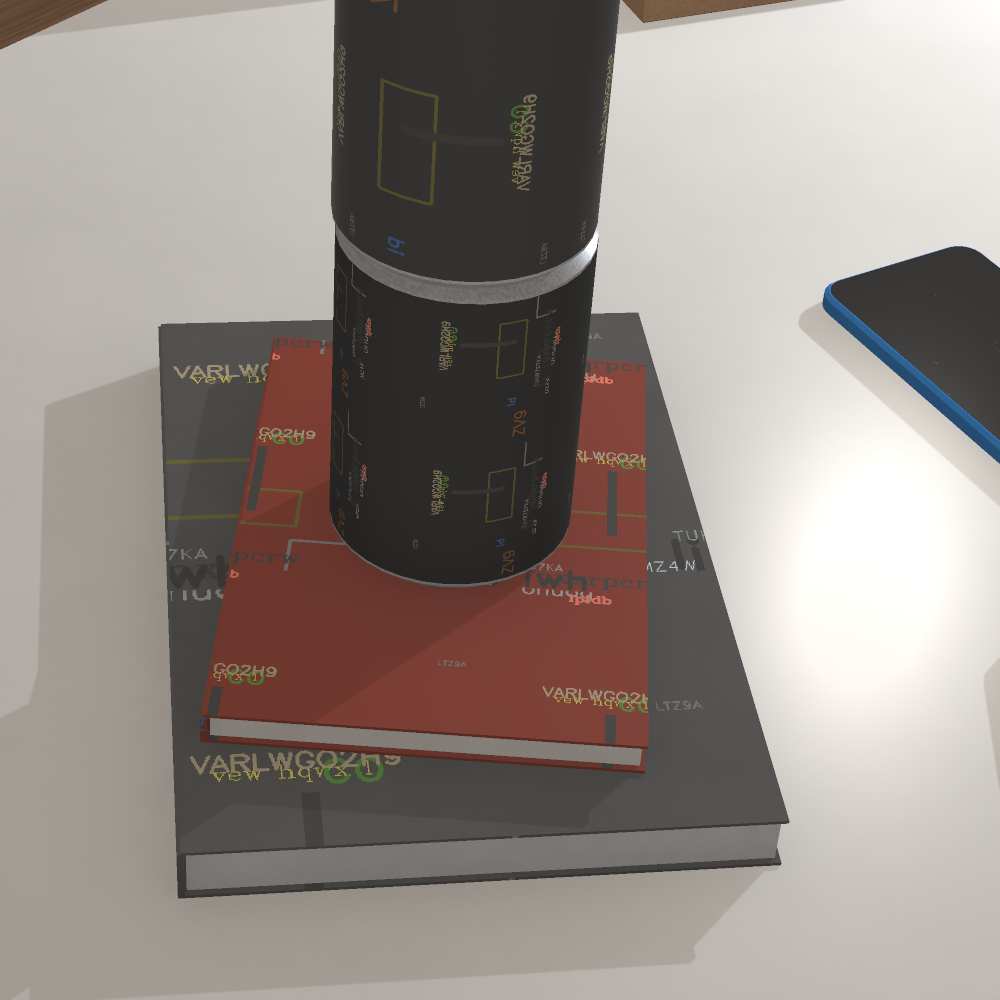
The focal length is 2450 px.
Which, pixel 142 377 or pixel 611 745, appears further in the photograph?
pixel 142 377

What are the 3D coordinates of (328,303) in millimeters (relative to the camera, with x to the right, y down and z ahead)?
(-62, -71, 890)

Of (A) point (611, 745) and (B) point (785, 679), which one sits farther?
(B) point (785, 679)

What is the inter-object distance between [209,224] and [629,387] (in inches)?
7.94

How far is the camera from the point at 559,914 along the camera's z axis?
669mm

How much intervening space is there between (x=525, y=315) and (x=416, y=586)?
0.103m

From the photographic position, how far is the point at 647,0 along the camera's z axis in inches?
41.87

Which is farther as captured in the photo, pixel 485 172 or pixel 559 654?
pixel 559 654

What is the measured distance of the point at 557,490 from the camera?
0.721 metres

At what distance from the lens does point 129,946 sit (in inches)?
25.66

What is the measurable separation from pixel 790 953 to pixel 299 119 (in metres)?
0.457

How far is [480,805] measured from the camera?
2.214 ft

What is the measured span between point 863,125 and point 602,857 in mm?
437

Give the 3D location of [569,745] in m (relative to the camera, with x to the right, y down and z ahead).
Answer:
(0.019, 0.069, 0.685)

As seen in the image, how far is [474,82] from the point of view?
2.008ft

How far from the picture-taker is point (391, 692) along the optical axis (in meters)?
0.692

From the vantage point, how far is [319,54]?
40.63 inches

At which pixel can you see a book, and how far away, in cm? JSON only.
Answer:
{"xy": [426, 647], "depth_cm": 70.8}
